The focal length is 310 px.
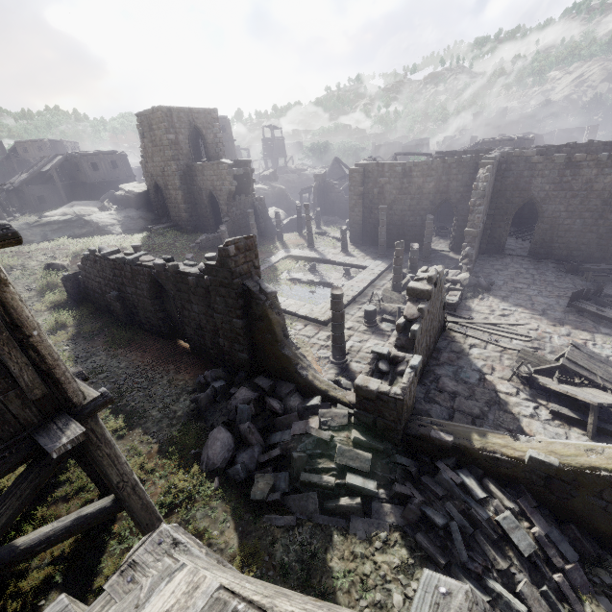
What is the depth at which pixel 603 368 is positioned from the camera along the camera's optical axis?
35.2 feet

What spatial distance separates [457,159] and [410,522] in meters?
22.9

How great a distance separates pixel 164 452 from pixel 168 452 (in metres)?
0.11

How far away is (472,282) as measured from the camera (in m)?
17.8

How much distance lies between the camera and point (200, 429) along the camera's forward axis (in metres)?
9.63

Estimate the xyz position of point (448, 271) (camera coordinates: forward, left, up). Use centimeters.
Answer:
(1869, -863, 211)

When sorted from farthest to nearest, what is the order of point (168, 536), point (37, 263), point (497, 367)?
1. point (37, 263)
2. point (497, 367)
3. point (168, 536)

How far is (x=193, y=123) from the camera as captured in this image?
91.8ft

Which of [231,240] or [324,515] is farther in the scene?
[231,240]

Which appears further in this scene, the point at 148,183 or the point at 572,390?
the point at 148,183

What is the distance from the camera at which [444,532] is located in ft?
22.4

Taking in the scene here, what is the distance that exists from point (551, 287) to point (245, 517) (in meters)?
19.8

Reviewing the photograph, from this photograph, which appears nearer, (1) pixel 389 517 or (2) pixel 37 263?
(1) pixel 389 517

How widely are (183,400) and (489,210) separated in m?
22.6

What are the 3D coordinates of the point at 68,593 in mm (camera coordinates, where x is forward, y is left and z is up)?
(6123, 4728, -5717)

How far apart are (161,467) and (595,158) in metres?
26.6

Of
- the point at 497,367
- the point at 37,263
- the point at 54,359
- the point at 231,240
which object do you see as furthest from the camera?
the point at 37,263

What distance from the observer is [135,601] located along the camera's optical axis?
160cm

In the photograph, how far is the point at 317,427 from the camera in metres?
8.80

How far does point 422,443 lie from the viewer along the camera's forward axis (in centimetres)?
842

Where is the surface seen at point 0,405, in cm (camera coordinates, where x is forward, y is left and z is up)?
(413, 411, -134)

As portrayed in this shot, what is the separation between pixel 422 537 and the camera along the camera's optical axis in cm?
685

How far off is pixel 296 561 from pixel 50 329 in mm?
16565
